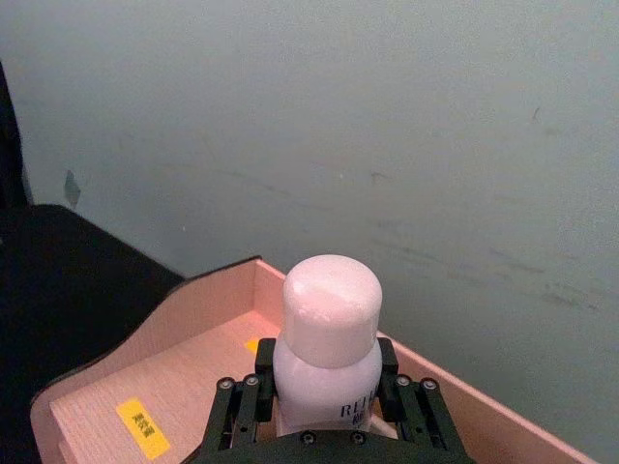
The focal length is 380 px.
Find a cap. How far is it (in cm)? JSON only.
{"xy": [332, 292], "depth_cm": 12.3}
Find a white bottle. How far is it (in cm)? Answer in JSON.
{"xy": [327, 360], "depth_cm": 12.5}
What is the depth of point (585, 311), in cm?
26.3
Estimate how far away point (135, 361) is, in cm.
28.7
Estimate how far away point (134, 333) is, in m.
0.28
